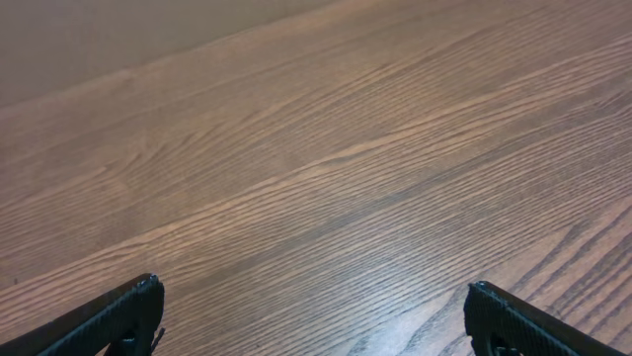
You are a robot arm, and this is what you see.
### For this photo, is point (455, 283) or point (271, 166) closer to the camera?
Point (455, 283)

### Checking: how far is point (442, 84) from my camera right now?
37.5 cm

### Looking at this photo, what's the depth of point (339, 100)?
38.3 cm

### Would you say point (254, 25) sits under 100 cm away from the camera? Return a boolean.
True

